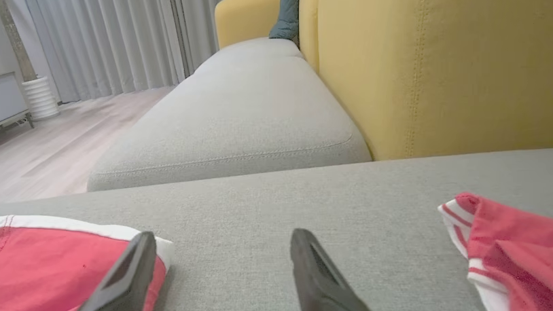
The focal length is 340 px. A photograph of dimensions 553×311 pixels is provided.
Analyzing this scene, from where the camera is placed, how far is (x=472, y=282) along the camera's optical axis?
202 mm

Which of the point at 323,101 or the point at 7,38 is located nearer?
the point at 323,101

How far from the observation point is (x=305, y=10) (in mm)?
1883

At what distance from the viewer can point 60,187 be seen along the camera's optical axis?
1.424m

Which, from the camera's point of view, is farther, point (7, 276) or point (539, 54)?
point (539, 54)

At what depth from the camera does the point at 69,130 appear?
2.461m

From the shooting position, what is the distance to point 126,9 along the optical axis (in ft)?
11.331

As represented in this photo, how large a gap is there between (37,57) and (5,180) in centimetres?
237.2

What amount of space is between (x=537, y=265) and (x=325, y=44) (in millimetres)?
1188

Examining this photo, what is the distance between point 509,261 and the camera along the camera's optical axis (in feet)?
0.626

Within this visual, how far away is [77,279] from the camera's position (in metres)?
0.184

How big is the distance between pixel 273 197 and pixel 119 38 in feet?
12.513

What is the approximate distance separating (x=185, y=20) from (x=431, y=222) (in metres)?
3.700

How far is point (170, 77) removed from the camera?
370.8cm

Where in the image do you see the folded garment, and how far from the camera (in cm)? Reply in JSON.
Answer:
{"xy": [8, 296], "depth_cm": 16.9}

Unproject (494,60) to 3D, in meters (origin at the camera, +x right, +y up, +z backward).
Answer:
(0.274, 0.117, -0.494)

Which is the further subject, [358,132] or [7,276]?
[358,132]

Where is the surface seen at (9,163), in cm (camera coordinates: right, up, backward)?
(-164.3, -2.8, -184.9)
